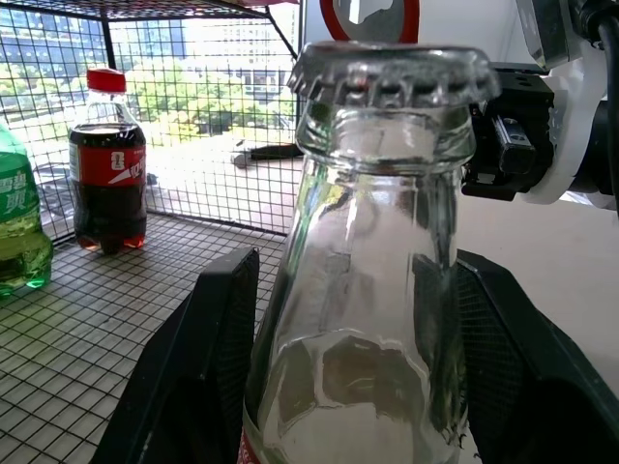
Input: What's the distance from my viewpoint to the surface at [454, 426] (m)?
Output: 0.077 m
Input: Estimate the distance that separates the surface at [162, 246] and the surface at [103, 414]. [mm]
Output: 193 mm
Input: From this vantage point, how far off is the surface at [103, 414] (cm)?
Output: 19.4 cm
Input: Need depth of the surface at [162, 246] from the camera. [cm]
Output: 36.7 cm
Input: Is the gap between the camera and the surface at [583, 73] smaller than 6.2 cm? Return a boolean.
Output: false
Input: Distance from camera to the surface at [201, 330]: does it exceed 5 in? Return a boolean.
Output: false
